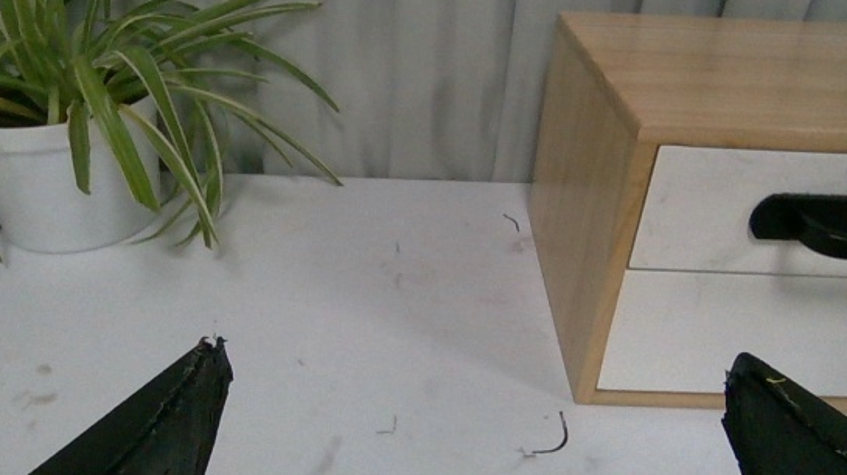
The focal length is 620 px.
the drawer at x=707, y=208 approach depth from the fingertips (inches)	8.7
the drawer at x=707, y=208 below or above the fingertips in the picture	above
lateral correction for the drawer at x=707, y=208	right
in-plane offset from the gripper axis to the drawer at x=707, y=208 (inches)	right 6.1, then down 3.8
